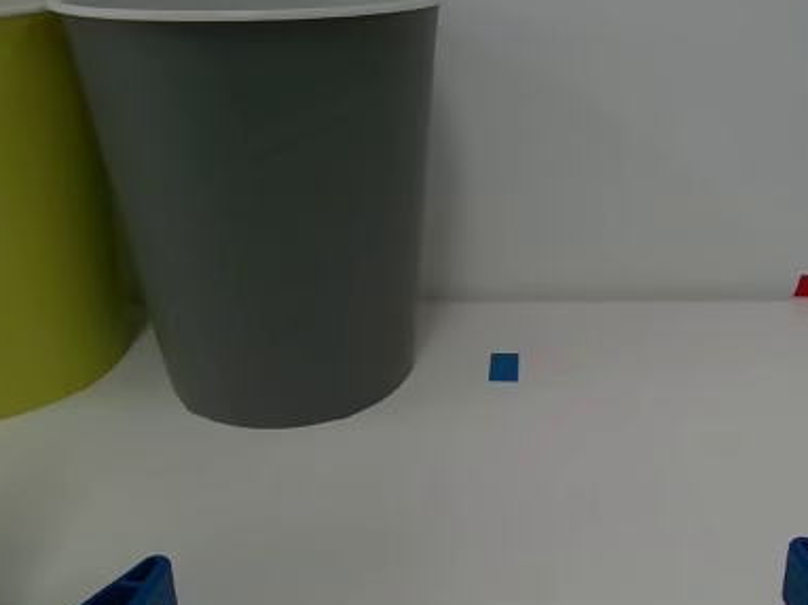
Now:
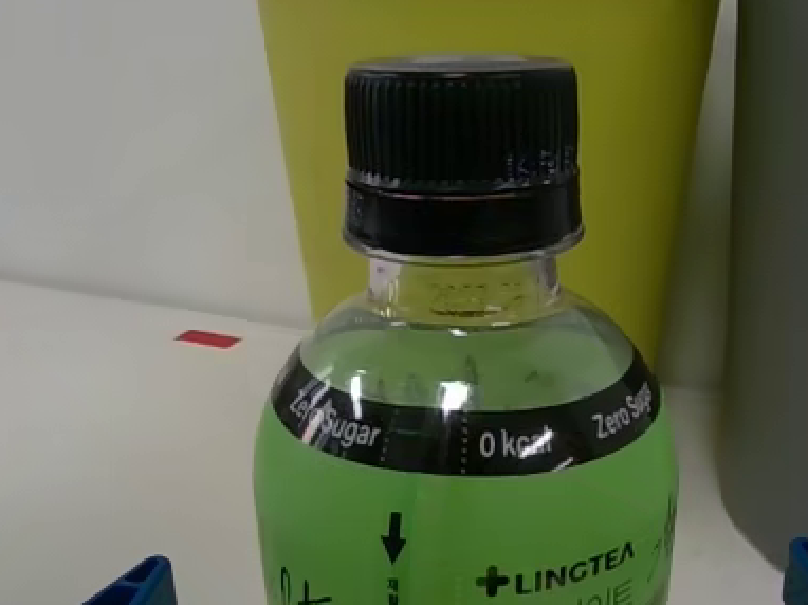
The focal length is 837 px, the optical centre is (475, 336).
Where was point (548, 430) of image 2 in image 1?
out of view
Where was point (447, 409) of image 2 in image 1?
out of view
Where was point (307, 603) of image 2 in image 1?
out of view
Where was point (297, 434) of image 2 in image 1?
out of view
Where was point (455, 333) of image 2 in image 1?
out of view
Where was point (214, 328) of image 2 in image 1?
out of view
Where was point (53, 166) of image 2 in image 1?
out of view
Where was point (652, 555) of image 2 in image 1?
out of view
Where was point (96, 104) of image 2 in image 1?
out of view
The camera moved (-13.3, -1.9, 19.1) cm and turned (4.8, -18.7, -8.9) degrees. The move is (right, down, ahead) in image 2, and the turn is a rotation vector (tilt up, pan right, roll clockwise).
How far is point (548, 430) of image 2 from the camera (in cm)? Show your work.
Same point in image 1: out of view, so can't triangulate
Depth ≈ 10.0 cm
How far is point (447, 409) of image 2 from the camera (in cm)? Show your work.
Same point in image 1: out of view, so can't triangulate
Depth ≈ 10.0 cm
